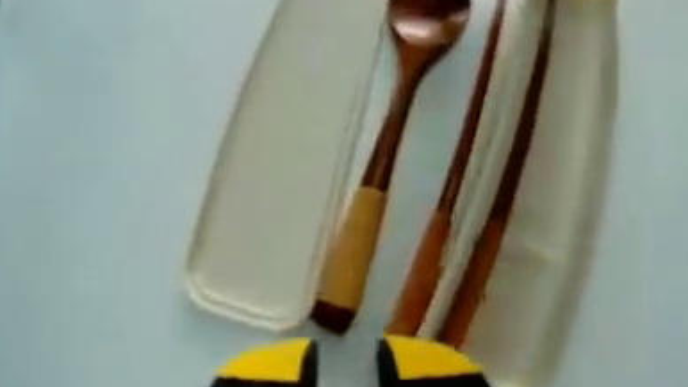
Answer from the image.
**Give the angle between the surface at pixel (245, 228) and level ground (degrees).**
0

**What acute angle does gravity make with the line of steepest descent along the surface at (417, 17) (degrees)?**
79

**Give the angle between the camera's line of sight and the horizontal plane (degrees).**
74

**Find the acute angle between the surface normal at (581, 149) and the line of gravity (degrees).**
0

